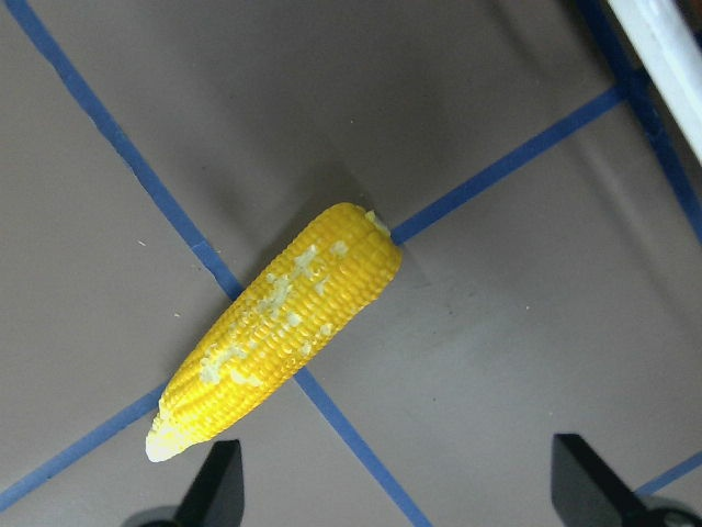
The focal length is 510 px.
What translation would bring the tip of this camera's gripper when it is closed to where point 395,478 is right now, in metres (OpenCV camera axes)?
(0.013, 0.079, 0.162)

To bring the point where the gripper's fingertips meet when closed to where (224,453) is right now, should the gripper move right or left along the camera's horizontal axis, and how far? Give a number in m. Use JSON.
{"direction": "left", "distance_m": 0.047}

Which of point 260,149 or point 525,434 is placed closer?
point 260,149

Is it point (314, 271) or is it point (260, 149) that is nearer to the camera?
point (314, 271)

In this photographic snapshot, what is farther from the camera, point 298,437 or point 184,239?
point 298,437

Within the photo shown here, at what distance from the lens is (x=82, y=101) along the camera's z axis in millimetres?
259

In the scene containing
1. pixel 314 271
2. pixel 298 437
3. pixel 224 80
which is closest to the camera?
pixel 314 271

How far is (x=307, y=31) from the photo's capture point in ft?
0.838

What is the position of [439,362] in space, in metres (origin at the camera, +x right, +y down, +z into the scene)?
(0.050, 0.060, 0.304)

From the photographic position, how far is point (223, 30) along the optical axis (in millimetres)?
254

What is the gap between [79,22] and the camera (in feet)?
0.819

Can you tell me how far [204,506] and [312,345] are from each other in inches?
5.50

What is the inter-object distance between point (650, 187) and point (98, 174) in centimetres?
30.1

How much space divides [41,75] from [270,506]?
11.01 inches

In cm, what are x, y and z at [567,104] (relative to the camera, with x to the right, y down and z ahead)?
(11.3, -8.4, 27.0)

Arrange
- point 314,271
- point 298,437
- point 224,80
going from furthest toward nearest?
point 298,437, point 224,80, point 314,271

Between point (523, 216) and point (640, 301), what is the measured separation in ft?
0.294

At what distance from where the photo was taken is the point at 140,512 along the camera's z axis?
12.63 inches

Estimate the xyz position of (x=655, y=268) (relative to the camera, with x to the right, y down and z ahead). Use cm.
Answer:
(17.4, 0.3, 29.4)

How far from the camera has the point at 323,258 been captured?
238 millimetres

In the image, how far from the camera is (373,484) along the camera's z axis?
1.059 feet

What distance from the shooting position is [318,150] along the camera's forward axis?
270mm

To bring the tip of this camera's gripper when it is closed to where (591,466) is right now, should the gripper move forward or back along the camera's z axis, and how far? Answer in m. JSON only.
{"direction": "back", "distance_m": 0.036}

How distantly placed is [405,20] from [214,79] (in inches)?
3.99

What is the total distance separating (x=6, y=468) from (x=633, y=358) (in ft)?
1.278

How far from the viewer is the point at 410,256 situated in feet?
0.941

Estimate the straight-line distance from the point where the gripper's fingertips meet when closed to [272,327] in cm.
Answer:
10.2
